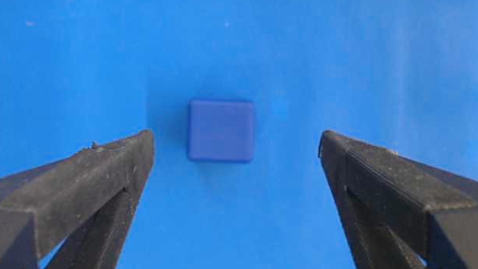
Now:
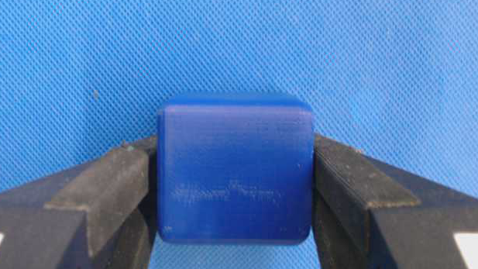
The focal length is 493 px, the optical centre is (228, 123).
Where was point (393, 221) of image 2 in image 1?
on the gripper
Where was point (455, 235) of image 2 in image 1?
moved
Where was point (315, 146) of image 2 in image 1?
on the gripper
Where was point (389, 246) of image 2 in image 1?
on the gripper
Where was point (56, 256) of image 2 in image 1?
on the gripper
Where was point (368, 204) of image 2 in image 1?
on the gripper
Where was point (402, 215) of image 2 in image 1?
on the gripper
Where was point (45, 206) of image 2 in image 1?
on the gripper
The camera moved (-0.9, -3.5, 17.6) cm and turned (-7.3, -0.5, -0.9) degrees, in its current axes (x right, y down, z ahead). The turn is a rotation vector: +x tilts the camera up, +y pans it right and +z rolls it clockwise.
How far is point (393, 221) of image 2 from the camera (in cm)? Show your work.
Same point in image 1: it moves with the camera, so can't triangulate
Estimated depth ≈ 9.0 cm
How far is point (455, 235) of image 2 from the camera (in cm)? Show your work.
Same point in image 1: it moved, so can't triangulate
Estimated depth ≈ 8.8 cm
